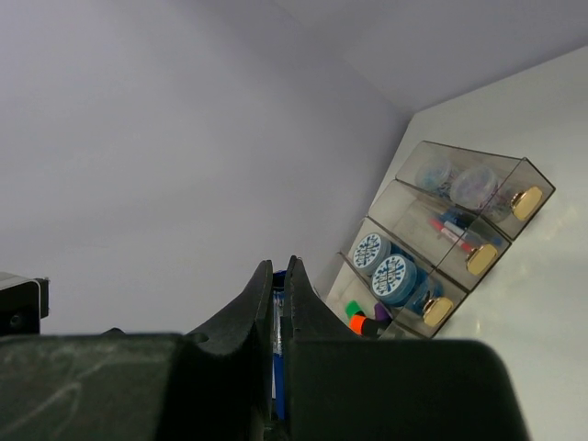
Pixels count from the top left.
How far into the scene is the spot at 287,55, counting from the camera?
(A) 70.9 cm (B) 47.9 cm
(A) 70.9 cm
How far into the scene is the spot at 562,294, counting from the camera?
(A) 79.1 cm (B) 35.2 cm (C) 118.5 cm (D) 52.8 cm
(B) 35.2 cm
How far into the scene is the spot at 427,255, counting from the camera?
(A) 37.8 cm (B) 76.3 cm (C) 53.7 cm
(C) 53.7 cm
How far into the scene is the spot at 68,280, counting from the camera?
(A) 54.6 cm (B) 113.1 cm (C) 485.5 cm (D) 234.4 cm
(A) 54.6 cm
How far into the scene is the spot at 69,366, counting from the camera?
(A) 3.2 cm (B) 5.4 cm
(A) 3.2 cm
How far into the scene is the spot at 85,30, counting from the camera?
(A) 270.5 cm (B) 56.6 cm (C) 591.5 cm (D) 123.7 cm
(B) 56.6 cm
